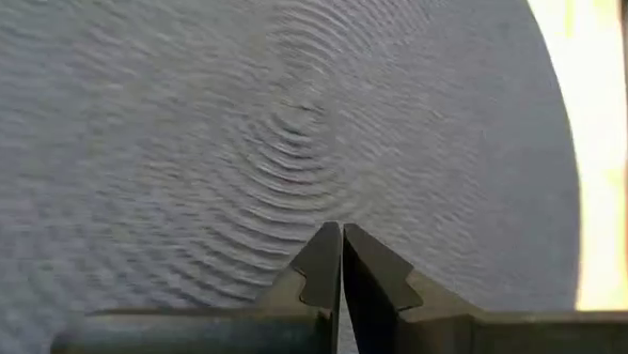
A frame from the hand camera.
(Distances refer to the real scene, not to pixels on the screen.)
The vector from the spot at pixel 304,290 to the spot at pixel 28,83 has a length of 10 centimetres.
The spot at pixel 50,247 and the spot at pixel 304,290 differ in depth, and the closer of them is the spot at pixel 304,290.
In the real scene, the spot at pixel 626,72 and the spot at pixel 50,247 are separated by 37 centimetres, point to point.
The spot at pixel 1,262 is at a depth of 9 centimetres.
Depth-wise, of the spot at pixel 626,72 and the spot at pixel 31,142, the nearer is the spot at pixel 31,142.
